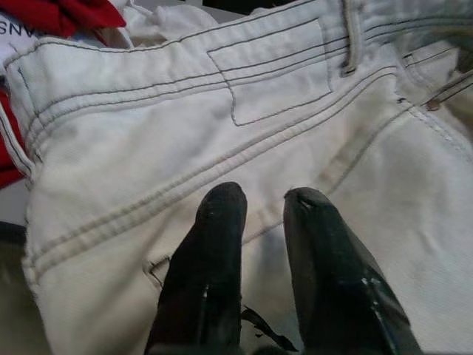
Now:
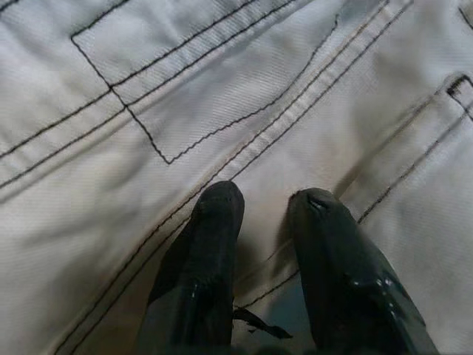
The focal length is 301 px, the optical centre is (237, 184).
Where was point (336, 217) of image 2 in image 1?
on the gripper
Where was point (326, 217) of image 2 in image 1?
on the gripper
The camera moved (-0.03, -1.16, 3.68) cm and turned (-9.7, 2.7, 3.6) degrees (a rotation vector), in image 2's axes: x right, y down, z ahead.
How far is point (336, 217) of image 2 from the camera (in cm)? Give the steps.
In image 1: it moves with the camera, so can't triangulate
Estimated depth: about 7.5 cm
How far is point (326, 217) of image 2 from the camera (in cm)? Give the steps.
In image 1: it moves with the camera, so can't triangulate
Estimated depth: about 7.5 cm
